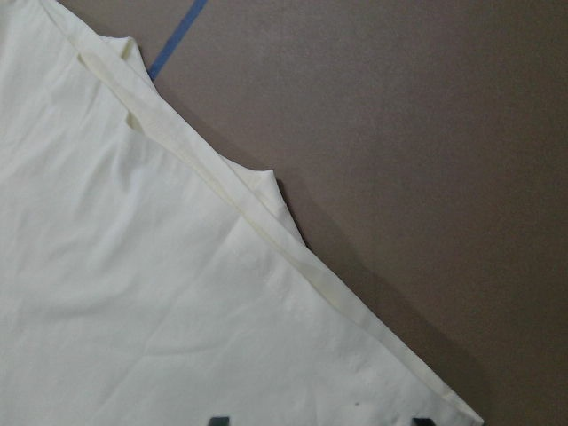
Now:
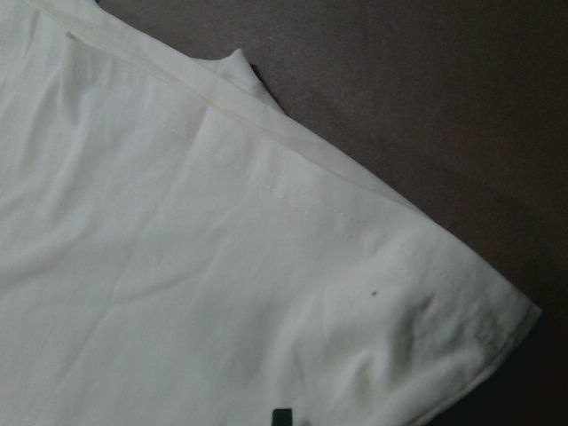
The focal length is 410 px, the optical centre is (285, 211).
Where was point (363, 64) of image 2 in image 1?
[369, 208]
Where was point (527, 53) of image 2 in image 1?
[496, 238]
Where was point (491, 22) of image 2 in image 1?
[473, 203]
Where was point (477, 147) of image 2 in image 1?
[445, 304]
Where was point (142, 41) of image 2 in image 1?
[189, 133]
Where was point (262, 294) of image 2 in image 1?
[266, 377]
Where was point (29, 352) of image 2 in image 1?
[74, 378]
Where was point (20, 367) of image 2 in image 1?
[66, 389]
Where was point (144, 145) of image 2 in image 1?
[183, 228]
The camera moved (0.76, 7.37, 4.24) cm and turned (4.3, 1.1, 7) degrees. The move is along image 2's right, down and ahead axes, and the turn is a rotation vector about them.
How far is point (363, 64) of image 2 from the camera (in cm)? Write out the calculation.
Same point in image 1: (369, 208)
Lens distortion: small
With the camera's turn undone = (369, 208) rotated by (-4.3, -1.1, -7) degrees = (362, 229)
Disparity in y = 229 - 64 = 165 px
Pixels from centre = 229 - 211 = 18 px
Depth = (focal length * move down - pixels from centre * move ahead) / disparity = (410 * 7.37 - 18 * 4.24) / 165 = (3021.7 - 76.32) / 165 = 2945.38 / 165 = 17.9 cm
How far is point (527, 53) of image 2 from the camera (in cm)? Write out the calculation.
Same point in image 1: (496, 238)
Lens distortion: small
With the camera's turn undone = (496, 238) rotated by (-4.3, -1.1, -7) degrees = (491, 243)
Disparity in y = 243 - 53 = 190 px
Pixels from centre = 243 - 211 = 32 px
Depth = (focal length * move down - pixels from centre * move ahead) / disparity = (410 * 7.37 - 32 * 4.24) / 190 = (3021.7 - 135.68) / 190 = 2886.02 / 190 = 15.2 cm
